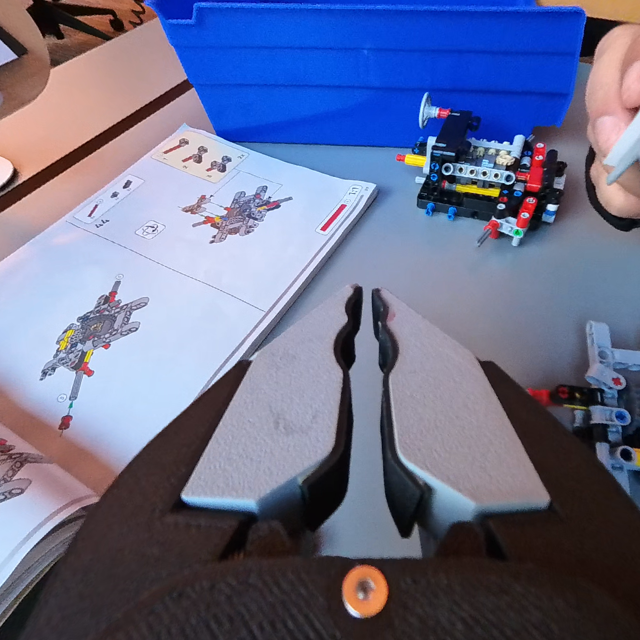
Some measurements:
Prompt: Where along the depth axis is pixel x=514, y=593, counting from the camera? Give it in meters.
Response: 0.046 meters

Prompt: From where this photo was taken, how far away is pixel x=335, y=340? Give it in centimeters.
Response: 10.3 centimeters

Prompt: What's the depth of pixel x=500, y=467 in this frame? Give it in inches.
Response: 2.6 inches

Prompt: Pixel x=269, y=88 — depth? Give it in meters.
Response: 0.303 meters

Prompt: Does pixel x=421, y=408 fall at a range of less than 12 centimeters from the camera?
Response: Yes

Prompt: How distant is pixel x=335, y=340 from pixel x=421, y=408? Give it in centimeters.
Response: 3.2 centimeters

